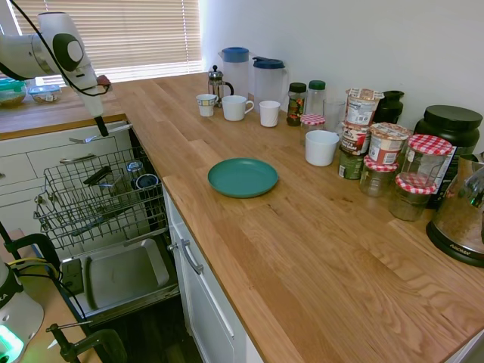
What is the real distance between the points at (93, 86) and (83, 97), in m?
0.042
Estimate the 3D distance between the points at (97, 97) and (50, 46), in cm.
16.2
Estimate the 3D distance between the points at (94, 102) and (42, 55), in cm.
16.0
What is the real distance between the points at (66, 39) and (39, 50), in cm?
6.6
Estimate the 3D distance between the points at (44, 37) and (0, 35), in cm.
9.1
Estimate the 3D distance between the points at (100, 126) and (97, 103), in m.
0.133
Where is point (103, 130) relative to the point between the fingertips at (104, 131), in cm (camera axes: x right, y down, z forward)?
0.3, 0.0, -1.3
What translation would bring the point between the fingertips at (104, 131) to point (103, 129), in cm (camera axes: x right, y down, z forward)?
0.4, -0.2, -1.4
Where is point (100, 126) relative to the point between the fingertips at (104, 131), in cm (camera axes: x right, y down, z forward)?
-0.2, -1.0, -2.8
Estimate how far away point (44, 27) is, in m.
0.706
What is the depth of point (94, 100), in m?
0.816
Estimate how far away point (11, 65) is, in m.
0.693
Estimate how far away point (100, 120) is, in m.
0.925
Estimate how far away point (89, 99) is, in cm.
80.8
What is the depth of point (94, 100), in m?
0.815
